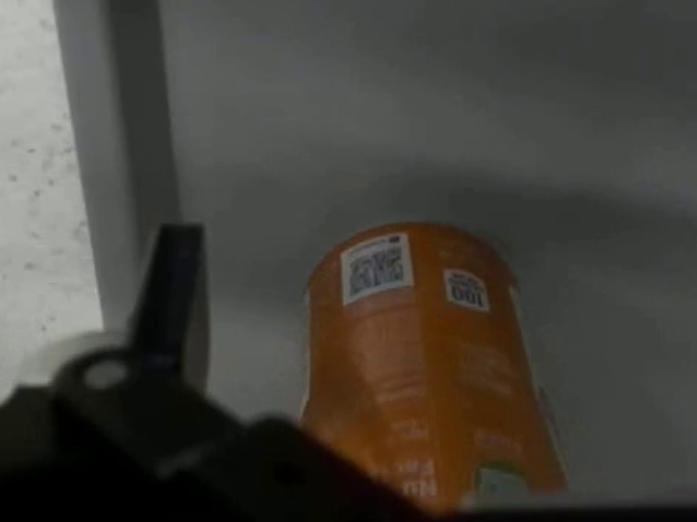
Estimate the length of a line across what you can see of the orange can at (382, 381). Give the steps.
Actual size ≈ 5.1 cm
Edge pixels: (303, 402), (524, 345)
Size in pixels = √((524 - 303)² + (402 - 345)²) = 228 px
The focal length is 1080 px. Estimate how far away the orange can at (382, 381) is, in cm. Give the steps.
Depth = focal length · actual size / size in pixels = 1080 · 5.1 / 228 = 24.2 cm
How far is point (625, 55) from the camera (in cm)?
25.1
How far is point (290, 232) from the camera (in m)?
0.28
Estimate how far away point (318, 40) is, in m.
0.25
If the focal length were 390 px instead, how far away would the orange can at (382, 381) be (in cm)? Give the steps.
Depth = focal length · actual size / size in pixels = 390 · 5.1 / 228 = 8.7 cm
